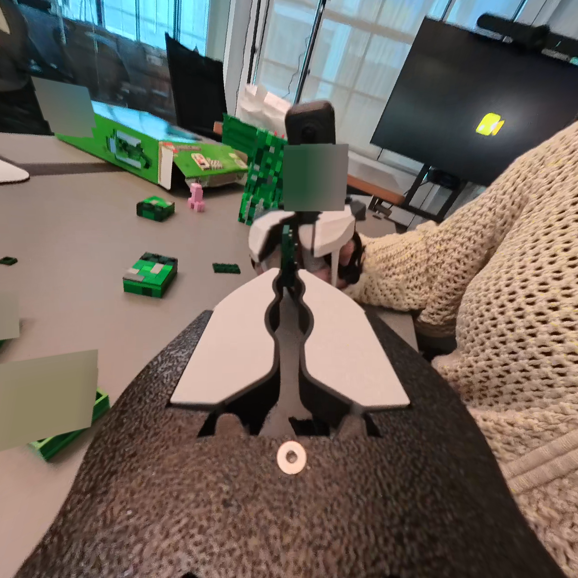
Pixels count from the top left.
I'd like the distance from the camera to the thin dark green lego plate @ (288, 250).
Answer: It's 13.1 cm away.
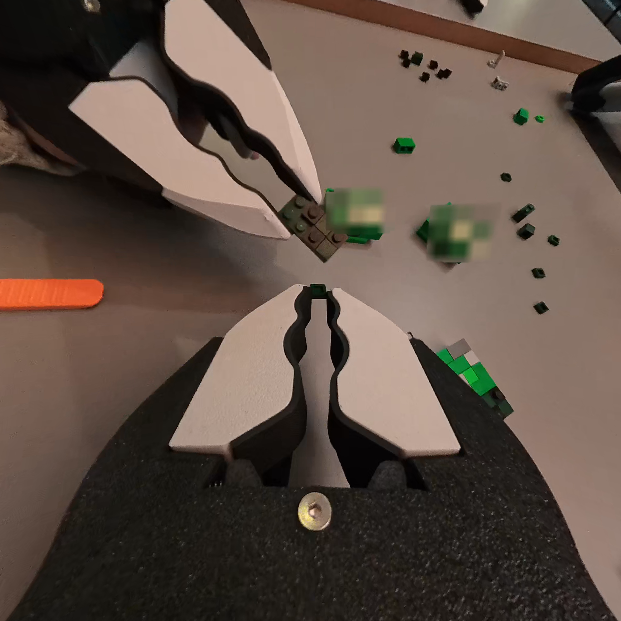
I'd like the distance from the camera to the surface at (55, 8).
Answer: It's 10.2 cm away.
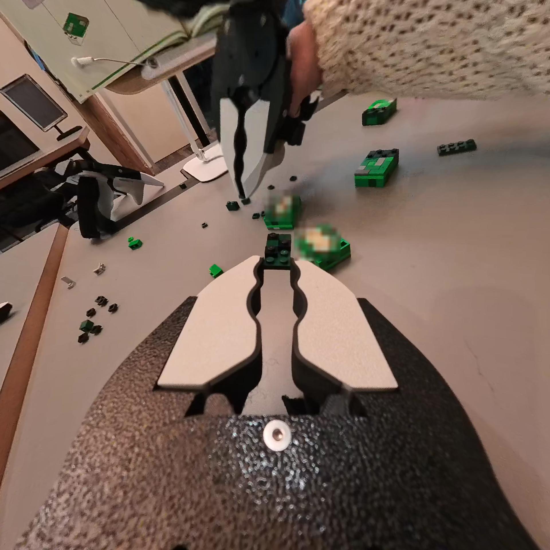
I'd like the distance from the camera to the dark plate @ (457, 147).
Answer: It's 24.7 cm away.
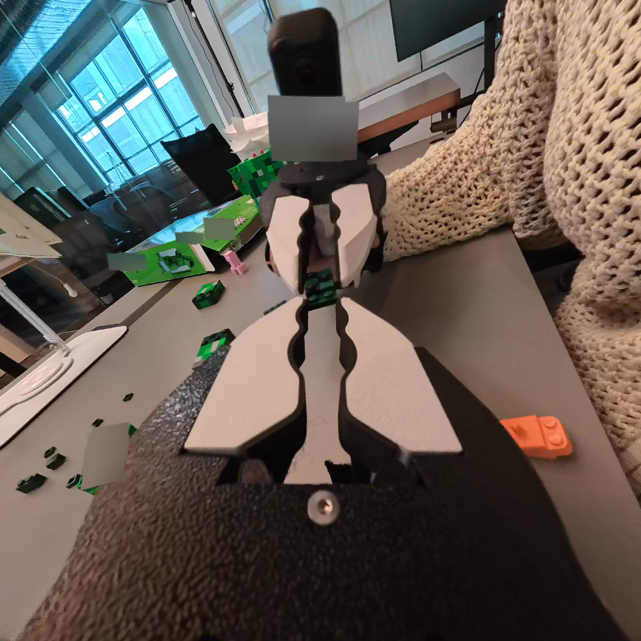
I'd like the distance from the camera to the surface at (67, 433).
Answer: It's 28.7 cm away.
